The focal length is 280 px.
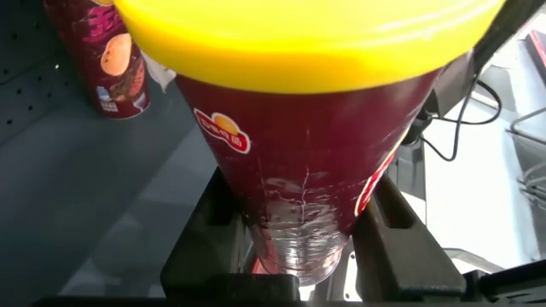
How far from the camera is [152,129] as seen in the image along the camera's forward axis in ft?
1.121

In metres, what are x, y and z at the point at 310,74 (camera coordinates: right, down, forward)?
(0.005, -0.011, 0.038)

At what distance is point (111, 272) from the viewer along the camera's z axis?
0.793 feet

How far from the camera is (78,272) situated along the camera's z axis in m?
0.233

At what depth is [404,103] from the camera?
48 mm

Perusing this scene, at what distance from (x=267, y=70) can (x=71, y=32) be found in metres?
0.302

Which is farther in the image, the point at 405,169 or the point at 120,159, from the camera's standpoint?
the point at 405,169

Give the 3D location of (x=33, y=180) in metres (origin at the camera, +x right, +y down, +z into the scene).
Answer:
(-0.232, 0.023, 0.267)

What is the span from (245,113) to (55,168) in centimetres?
31.8

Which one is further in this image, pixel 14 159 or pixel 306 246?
pixel 14 159

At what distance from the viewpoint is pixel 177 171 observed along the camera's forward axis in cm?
31.1

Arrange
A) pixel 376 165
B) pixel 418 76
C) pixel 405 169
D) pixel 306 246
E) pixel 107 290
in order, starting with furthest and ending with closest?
pixel 405 169 > pixel 107 290 > pixel 306 246 > pixel 376 165 > pixel 418 76

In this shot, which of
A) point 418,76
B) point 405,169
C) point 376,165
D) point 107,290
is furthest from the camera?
point 405,169

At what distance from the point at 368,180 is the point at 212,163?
0.916 feet

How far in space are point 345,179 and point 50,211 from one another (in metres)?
0.297

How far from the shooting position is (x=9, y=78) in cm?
27.3

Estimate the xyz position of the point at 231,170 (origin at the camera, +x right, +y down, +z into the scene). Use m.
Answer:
(-0.010, 0.003, 0.067)

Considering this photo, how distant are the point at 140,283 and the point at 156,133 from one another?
0.172 meters

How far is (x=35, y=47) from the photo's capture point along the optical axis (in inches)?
11.29

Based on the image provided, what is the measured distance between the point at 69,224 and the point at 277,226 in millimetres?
257

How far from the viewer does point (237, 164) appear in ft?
0.205

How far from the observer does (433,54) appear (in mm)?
39

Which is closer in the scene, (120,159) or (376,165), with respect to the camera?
(376,165)
